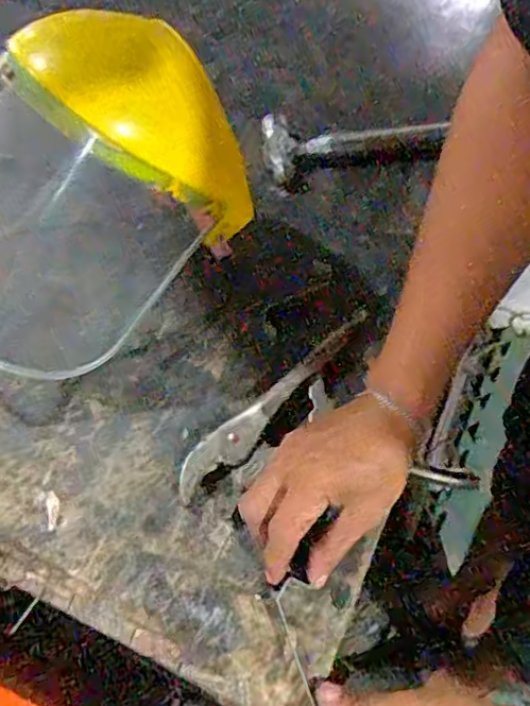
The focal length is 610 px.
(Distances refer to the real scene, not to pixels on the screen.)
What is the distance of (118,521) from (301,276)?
27.3 cm

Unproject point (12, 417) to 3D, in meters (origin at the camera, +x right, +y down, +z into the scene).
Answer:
(-0.207, 0.053, 0.494)

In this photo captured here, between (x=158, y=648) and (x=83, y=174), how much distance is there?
35.5 centimetres

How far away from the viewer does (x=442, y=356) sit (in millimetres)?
411

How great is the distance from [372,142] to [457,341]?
0.322 m

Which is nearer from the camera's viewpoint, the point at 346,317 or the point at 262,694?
the point at 262,694

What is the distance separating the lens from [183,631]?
411 mm

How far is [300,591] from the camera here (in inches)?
16.72

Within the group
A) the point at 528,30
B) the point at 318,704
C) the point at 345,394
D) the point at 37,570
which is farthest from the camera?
the point at 345,394

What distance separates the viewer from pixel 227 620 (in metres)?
0.415

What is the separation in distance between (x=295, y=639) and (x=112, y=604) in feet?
0.419

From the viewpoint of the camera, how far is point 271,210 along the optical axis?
24.28 inches

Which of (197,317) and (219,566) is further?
(197,317)

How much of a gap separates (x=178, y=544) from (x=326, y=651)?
124 millimetres

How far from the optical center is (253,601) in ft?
1.383

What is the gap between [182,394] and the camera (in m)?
0.509

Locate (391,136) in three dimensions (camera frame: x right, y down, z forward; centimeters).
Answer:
(13.4, -23.0, 65.3)

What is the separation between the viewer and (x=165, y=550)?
1.441 ft

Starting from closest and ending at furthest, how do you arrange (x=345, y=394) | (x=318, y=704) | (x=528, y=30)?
(x=528, y=30) → (x=318, y=704) → (x=345, y=394)

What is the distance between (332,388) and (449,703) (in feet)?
0.766

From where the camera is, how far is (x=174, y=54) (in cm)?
42.1

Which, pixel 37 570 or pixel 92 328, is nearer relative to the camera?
pixel 37 570

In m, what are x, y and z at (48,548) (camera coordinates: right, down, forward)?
(-0.157, 0.141, 0.438)
